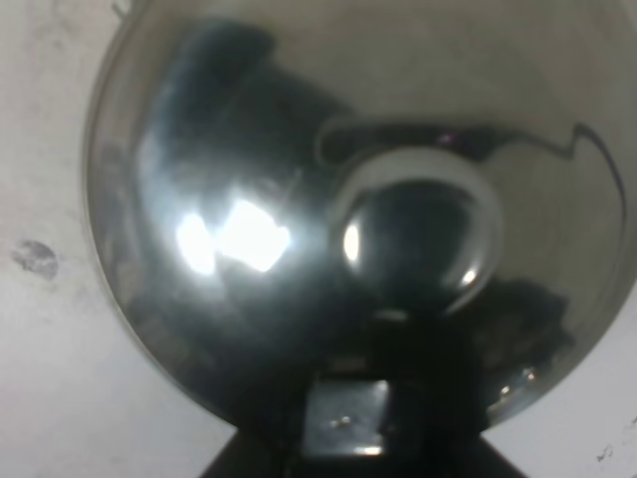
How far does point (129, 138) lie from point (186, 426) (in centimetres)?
8.5

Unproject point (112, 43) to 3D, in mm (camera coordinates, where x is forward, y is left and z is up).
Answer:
(157, 53, 51)

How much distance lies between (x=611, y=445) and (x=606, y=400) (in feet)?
0.049

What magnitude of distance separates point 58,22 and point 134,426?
0.113 meters

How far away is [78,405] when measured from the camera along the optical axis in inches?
6.92

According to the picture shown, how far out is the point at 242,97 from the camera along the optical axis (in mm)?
156

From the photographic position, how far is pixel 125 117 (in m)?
0.159

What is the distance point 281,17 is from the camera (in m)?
0.154

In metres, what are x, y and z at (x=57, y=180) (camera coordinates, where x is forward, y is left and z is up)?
(0.163, 0.070, 0.017)

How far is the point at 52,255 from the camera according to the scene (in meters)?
0.167

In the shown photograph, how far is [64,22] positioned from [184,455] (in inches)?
4.92

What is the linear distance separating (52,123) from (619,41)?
0.497ft

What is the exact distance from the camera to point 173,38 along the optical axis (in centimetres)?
15.6

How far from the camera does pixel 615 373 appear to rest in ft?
0.589

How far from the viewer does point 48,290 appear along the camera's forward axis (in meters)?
0.169

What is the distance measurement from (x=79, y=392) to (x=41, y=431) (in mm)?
17

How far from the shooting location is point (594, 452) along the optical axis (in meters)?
0.184

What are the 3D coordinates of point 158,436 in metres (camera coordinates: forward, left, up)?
(0.179, 0.047, -0.057)
